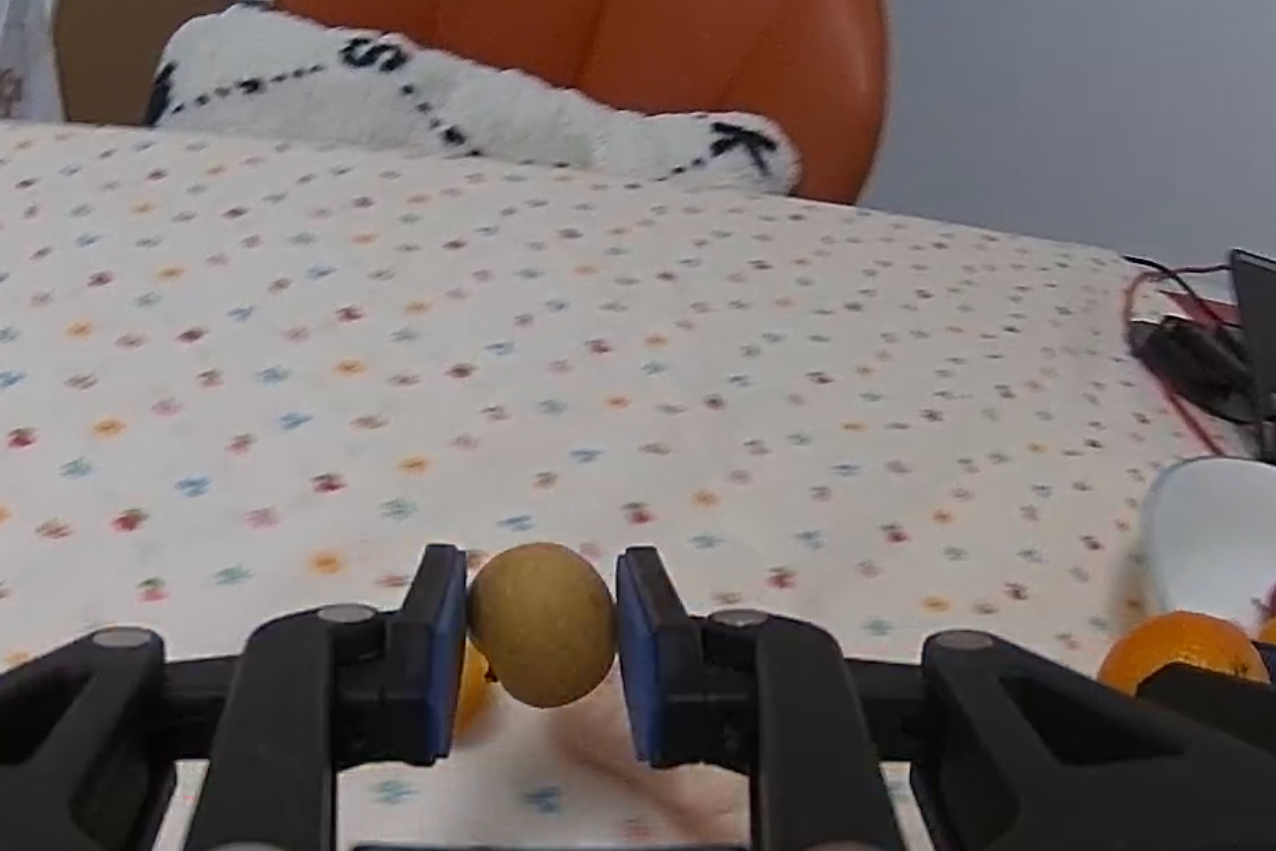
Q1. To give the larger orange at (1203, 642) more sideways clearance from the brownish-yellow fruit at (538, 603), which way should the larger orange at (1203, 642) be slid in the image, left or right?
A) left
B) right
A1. B

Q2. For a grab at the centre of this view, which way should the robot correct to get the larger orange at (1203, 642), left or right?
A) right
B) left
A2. A

